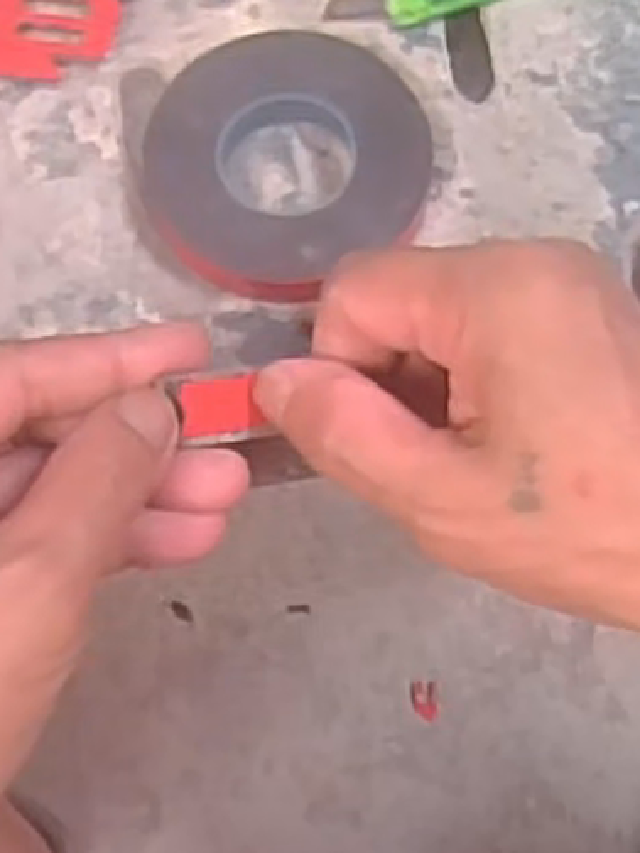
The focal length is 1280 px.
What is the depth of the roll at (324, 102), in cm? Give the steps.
Edges: (136, 166), (433, 166)
Real span ≈ 8.5 cm
Span in the image = 433 − 136 = 297 px
Depth = focal length × real span ÷ span in the image = 1280 × 8.5 ÷ 297 = 36.6 cm
